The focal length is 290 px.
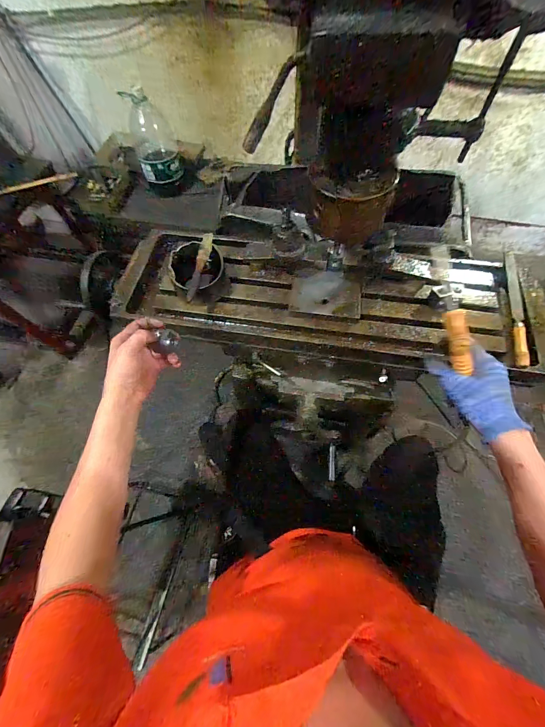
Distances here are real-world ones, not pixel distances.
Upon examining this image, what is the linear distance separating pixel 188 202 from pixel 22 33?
0.975 m

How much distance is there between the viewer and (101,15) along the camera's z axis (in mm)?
1244

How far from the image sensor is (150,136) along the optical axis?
1207 millimetres

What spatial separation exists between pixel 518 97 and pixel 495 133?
13.8 cm

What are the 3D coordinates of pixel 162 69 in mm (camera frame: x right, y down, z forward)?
(-493, -1320, 1310)

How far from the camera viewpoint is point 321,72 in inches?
13.67

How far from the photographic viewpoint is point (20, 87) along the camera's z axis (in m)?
1.400

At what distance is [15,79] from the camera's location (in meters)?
1.377

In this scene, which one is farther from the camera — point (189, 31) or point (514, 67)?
point (189, 31)

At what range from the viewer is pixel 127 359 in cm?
36.6

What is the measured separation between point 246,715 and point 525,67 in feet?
5.929

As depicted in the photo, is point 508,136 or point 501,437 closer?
point 501,437

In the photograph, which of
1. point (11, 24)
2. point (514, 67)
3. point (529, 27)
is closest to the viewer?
point (529, 27)

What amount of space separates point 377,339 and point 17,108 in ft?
6.813

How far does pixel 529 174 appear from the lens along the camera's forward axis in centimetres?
138.9

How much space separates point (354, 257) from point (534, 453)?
0.394m

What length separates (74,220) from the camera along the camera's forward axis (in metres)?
1.405

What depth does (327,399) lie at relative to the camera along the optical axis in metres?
0.670

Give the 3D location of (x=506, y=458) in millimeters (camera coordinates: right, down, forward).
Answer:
(271, 109, 337)

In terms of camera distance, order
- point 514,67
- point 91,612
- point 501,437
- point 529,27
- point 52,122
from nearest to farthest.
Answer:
point 529,27 → point 91,612 → point 501,437 → point 514,67 → point 52,122

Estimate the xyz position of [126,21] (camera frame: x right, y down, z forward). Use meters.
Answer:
(-0.618, -1.449, 1.239)

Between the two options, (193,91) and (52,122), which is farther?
(52,122)

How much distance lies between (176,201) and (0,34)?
100.4cm
